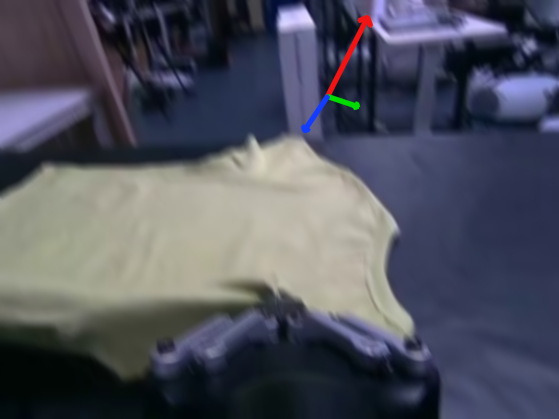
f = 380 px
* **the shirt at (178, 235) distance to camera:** 17.1 inches.
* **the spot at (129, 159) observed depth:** 25.2 inches.
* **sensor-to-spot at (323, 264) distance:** 14.7 inches.
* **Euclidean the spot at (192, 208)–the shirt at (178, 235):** 2.1 inches.
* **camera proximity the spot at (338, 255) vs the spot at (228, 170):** The spot at (338, 255).
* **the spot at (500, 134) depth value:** 22.6 inches.
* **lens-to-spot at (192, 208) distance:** 18.8 inches.
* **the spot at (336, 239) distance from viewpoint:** 15.9 inches.
